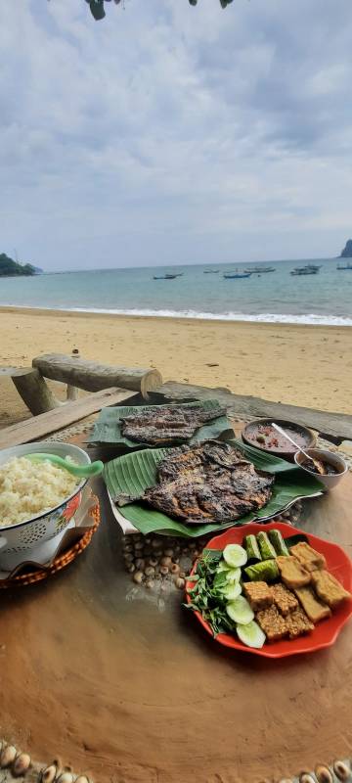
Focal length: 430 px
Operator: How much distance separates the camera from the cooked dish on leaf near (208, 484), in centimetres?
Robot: 83 cm
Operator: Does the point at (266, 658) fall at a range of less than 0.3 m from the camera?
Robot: No
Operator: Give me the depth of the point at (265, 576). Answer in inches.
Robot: 25 in
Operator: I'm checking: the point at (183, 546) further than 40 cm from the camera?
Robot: Yes
